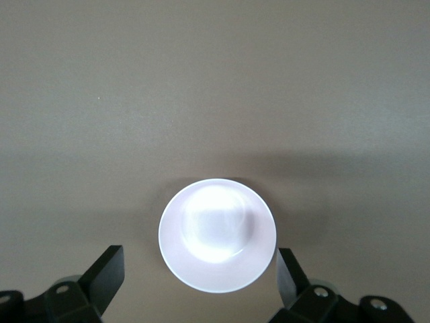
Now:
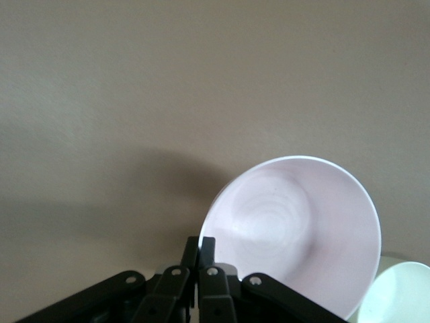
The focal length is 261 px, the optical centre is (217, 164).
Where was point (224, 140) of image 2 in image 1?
[402, 123]
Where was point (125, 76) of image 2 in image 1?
[308, 86]
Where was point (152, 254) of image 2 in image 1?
[352, 232]
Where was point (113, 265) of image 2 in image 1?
[322, 244]
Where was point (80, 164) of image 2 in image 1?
[285, 165]
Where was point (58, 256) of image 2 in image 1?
[279, 240]
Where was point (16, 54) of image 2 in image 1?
[227, 89]
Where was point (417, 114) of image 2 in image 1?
out of view
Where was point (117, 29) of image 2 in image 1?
[296, 49]
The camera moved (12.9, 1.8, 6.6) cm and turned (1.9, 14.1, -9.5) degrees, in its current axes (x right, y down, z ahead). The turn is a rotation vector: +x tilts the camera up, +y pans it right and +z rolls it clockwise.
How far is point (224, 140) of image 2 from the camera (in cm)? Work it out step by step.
Match in image 1: (402, 123)
Lens distortion: small
Corrected for the turn = (402, 123) rotated by (-1.9, -14.1, 9.5) degrees = (321, 159)
Shift in x = 321 − 224 = 97 px
Pixels from centre = 321 − 217 = 104 px
Depth = (focal length × move right − pixels from centre × move ahead) / shift = (261 × 12.9 − 104 × 6.6) / 97 = (3366.9 − 686.4) / 97 = 2680.5 / 97 = 27.6 cm
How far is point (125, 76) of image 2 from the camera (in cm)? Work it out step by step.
Match in image 1: (308, 86)
Lens distortion: small
Corrected for the turn = (308, 86) rotated by (-1.9, -14.1, 9.5) degrees = (250, 109)
Shift in x = 250 − 125 = 125 px
Pixels from centre = 250 − 217 = 33 px
Depth = (focal length × move right − pixels from centre × move ahead) / shift = (261 × 12.9 − 33 × 6.6) / 125 = (3366.9 − 217.8) / 125 = 3149.1 / 125 = 25.2 cm
